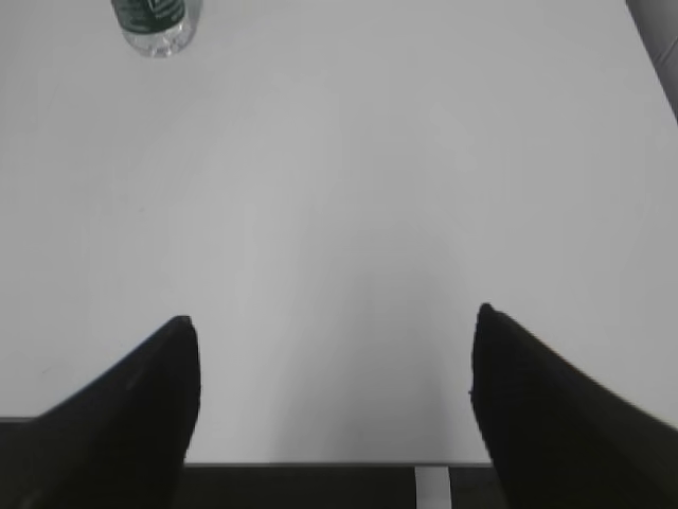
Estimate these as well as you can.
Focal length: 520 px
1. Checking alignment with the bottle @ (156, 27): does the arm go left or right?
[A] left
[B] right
[A] left
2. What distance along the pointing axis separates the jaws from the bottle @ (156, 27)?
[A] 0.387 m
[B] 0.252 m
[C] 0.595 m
[A] 0.387 m
